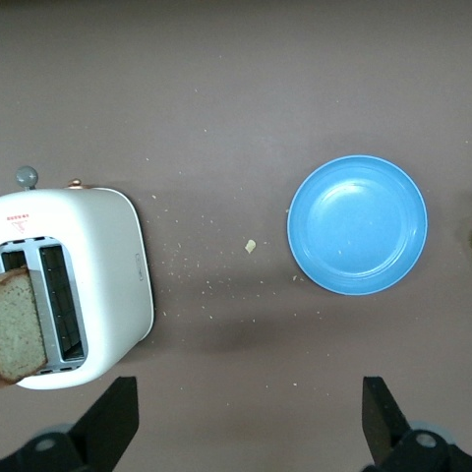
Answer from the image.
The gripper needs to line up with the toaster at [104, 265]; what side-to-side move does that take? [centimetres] 18.1 cm left.
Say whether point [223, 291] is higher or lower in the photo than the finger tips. Higher.
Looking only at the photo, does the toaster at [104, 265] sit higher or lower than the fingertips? Higher.
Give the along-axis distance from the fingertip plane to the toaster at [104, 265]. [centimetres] 26.1 cm.
